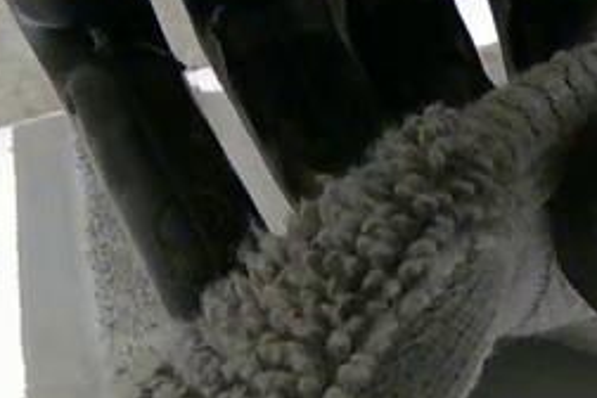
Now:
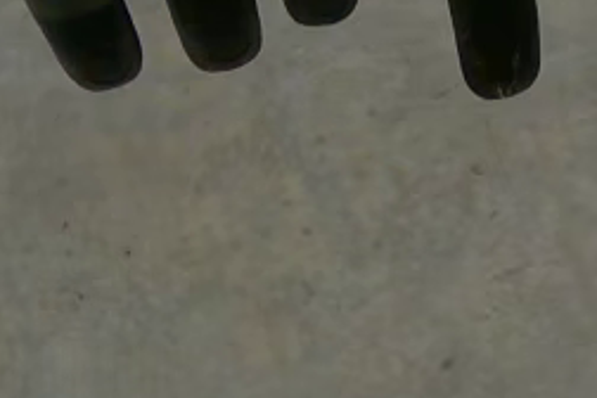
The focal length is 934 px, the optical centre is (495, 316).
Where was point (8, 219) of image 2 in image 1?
out of view
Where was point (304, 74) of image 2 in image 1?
out of view
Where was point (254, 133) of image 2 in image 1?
out of view
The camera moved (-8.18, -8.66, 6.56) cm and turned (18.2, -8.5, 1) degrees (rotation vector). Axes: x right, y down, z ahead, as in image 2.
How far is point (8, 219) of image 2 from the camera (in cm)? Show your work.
Match in image 1: out of view, so can't triangulate
Depth ≈ 51.1 cm
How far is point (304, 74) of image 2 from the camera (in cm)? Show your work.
Match in image 1: out of view, so can't triangulate
Depth ≈ 53.9 cm
